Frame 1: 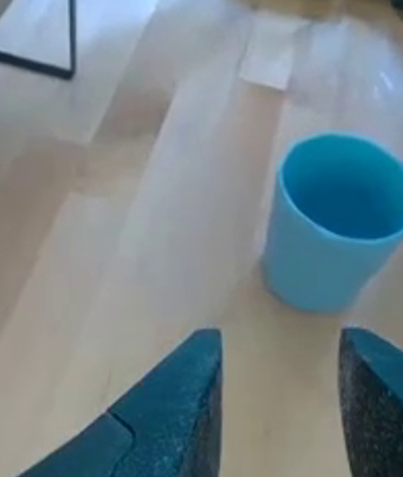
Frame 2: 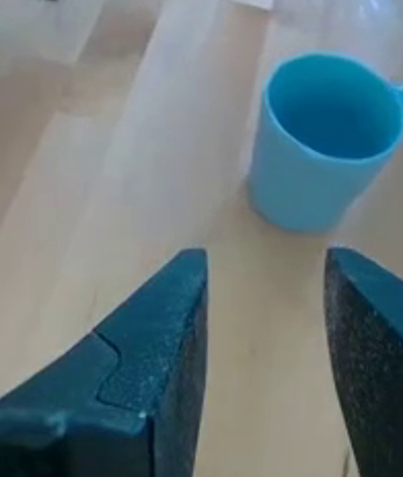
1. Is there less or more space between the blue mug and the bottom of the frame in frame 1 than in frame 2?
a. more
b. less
b
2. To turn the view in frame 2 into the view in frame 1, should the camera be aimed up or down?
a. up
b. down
a
